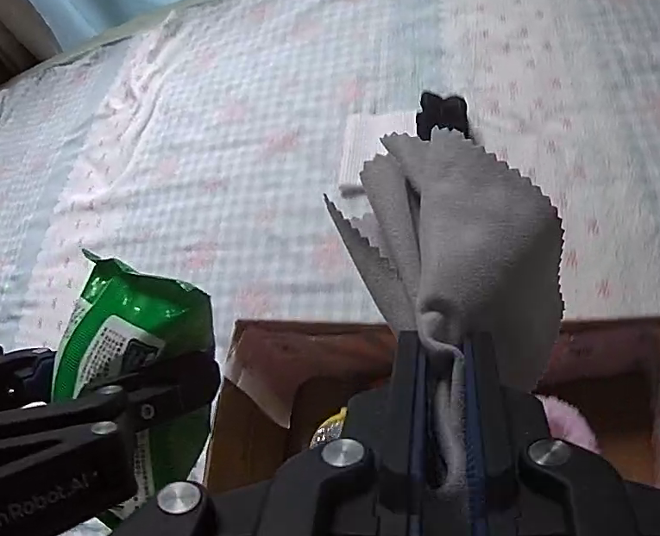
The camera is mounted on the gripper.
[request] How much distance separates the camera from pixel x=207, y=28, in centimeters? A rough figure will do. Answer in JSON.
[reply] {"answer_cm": 77}
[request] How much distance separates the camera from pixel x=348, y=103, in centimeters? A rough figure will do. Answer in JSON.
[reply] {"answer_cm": 58}
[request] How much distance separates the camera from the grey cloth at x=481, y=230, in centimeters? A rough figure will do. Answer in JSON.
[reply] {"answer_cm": 13}
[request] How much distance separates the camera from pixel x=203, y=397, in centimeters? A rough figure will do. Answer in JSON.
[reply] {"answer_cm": 17}
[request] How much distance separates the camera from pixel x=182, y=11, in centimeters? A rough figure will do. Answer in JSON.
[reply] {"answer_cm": 81}
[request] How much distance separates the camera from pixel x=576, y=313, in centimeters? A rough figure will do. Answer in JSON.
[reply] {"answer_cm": 39}
